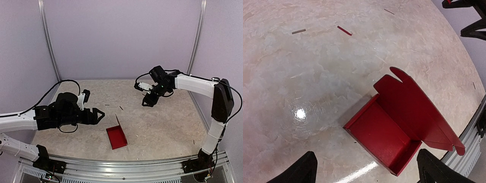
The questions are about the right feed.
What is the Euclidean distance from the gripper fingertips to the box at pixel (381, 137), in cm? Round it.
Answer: I'd put it at 14 cm.
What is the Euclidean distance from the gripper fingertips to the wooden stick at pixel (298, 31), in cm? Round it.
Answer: I'd put it at 27 cm.
